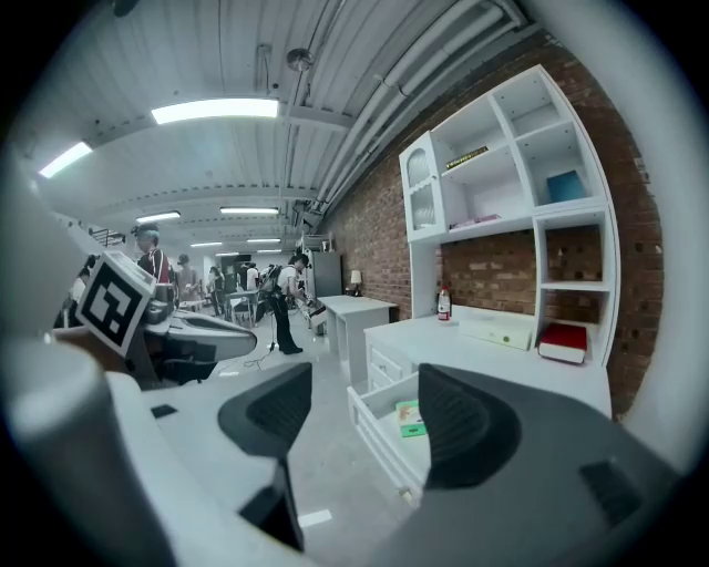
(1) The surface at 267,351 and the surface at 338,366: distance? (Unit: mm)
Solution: Around 1191 millimeters, point to point.
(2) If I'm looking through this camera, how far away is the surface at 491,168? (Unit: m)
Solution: The camera is 0.623 meters from the surface at 491,168.
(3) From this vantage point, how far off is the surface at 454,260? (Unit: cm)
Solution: Looks like 107.7 centimeters.
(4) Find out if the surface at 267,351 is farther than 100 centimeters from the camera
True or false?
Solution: True
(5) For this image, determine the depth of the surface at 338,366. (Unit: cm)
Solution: Looks like 188.1 centimeters.
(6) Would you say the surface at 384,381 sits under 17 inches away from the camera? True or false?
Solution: False
